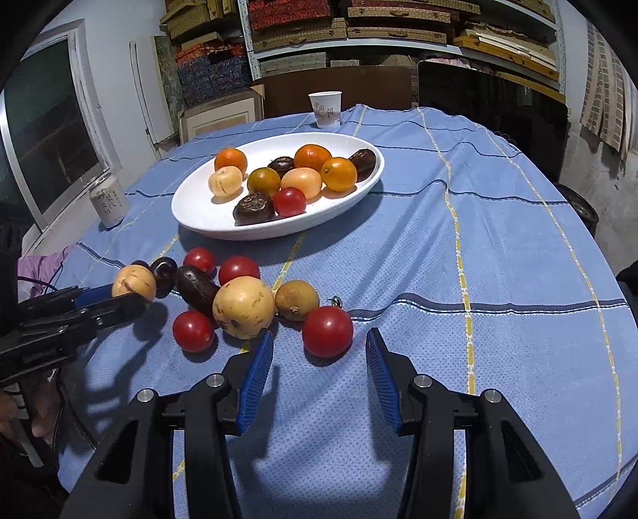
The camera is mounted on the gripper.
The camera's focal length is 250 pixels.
Q: Taking depth into account, what's the distance between pixel (287, 315) and the red tomato near (327, 331)? Reply in plain English.
A: Roughly 3.3 cm.
Q: Quick sanity check: pixel (341, 274) more than 30 cm out from the camera?
A: no
Q: Depth estimate for the red tomato near (327, 331), please. Reply in plain English.
A: Somewhere near 13.3 cm.
Q: Say which is nearer to the lens: pixel (134, 175) or pixel (135, 184). Reply in plain English.
A: Going with pixel (135, 184).
Q: Need depth of pixel (287, 315) from the camera. Reply in plain English.
A: I'd estimate 15.4 cm.
Q: How much distance separates the camera from pixel (280, 205)? Reply in plain English.
A: 21.7 cm from the camera.
Q: Compare pixel (260, 318) with pixel (223, 402): which one is closer to the camera? Reply in plain English.
A: Pixel (223, 402) is closer to the camera.
